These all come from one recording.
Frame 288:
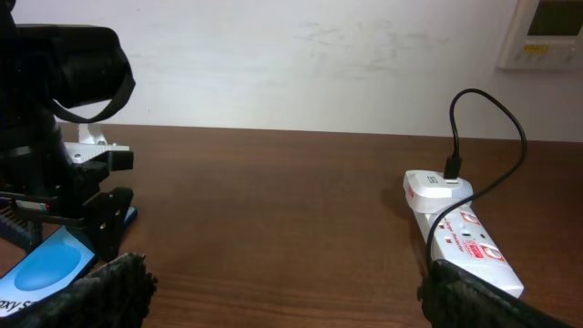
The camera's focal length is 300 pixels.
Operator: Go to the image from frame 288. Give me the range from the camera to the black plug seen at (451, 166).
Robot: ~34 cm
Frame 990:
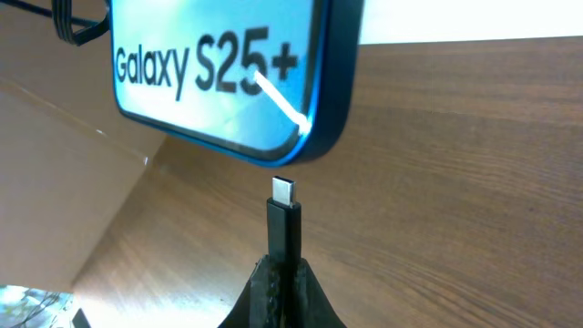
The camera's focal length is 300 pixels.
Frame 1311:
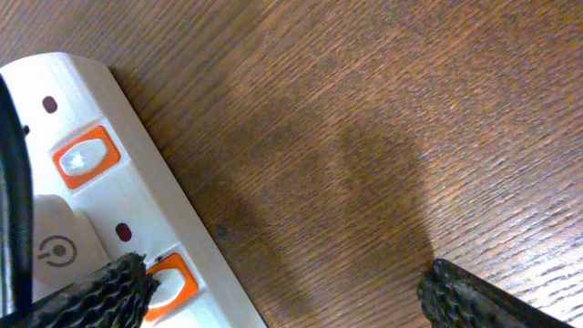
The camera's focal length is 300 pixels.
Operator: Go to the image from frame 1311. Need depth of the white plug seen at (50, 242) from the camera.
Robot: ~8 cm
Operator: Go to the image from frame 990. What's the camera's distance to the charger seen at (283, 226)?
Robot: ~8 cm
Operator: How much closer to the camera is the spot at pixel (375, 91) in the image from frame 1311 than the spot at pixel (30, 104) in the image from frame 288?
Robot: 13 cm
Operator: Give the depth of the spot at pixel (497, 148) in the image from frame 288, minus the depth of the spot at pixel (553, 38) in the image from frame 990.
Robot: 14 cm
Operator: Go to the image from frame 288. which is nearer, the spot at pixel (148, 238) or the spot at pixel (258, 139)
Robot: The spot at pixel (148, 238)
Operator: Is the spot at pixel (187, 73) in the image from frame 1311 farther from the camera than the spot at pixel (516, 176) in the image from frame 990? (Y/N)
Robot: N
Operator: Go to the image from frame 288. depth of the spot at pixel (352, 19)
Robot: ~52 cm
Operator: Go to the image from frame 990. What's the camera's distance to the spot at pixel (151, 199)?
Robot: ~76 cm
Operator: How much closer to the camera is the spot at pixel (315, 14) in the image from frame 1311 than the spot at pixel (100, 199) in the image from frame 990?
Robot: 69 cm
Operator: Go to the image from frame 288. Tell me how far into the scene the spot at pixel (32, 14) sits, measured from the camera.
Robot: ~56 cm
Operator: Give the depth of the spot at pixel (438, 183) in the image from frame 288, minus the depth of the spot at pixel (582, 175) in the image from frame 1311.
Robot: 27 cm
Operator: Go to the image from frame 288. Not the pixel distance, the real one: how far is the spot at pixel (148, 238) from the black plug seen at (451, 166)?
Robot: ~37 cm
